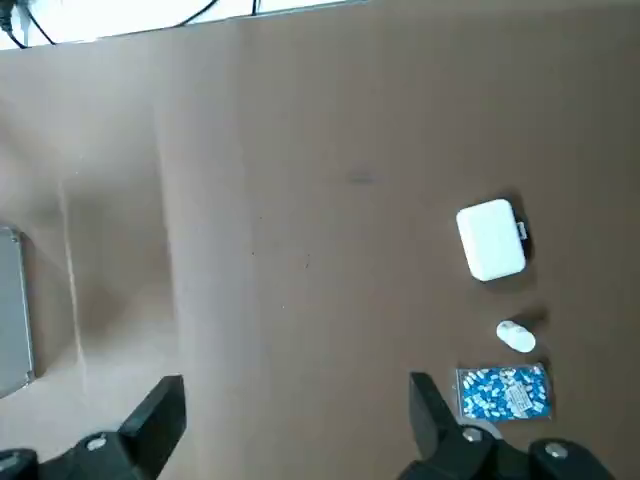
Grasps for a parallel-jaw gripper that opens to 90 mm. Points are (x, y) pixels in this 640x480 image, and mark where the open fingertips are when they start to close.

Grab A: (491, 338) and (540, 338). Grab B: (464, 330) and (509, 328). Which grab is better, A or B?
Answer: A

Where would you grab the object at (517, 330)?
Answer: [[505, 351], [524, 320]]

